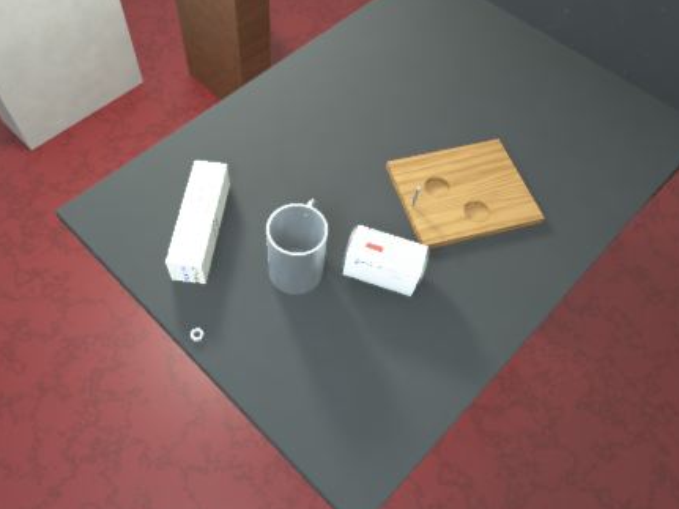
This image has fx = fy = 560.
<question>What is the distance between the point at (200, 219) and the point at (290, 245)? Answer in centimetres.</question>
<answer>13.7</answer>
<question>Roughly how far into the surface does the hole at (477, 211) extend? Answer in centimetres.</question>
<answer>0.9</answer>
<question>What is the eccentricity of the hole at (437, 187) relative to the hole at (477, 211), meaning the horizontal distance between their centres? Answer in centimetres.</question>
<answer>7.3</answer>
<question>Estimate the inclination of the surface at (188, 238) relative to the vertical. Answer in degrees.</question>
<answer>90</answer>
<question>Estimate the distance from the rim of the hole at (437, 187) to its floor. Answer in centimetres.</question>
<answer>1.0</answer>
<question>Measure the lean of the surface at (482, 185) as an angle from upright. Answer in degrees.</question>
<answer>90</answer>
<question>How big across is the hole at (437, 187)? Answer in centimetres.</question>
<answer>4.1</answer>
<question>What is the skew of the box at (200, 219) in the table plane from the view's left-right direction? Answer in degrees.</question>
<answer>84</answer>
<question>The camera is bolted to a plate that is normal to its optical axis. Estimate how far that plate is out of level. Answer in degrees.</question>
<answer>31</answer>
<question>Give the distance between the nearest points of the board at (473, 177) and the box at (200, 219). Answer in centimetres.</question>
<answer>25.8</answer>
